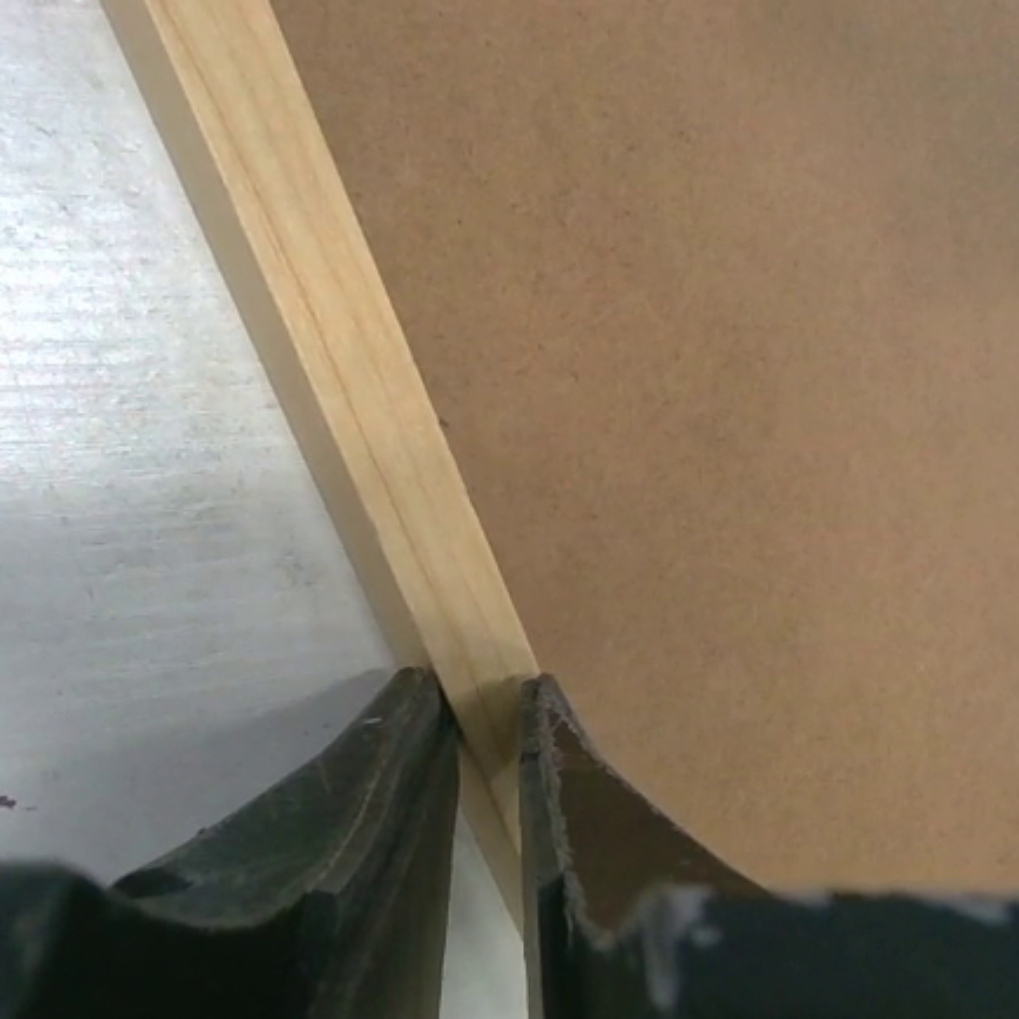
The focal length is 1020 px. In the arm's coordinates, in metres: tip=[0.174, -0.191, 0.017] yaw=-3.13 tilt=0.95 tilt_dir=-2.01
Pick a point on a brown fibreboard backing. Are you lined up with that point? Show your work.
Brown fibreboard backing: at (888, 282)
Going straight down, the gripper lands at: (478, 691)
Error right in the picture ≈ 0.094 m
Error up in the picture ≈ 0.071 m
Picture right, in the arm's axes = (cos(yaw), sin(yaw)) = (cos(-3.13), sin(-3.13)) = (-1.000, -0.012)
Picture up, in the arm's axes = (-sin(yaw), cos(yaw)) = (0.012, -1.000)
Move = error right × picture right + error up × picture up = 0.094 × (-1.000, -0.012) + 0.071 × (0.012, -1.000) = (-0.093, -0.072) m
New position = tip + move = (0.174, -0.191) + (-0.093, -0.072) = (0.081, -0.263) m
Length of the move = √((-0.093)² + (-0.072)²) = 0.118 m
Lined up (within 0.02 m)? 0.118 ≥ 0.02, so no
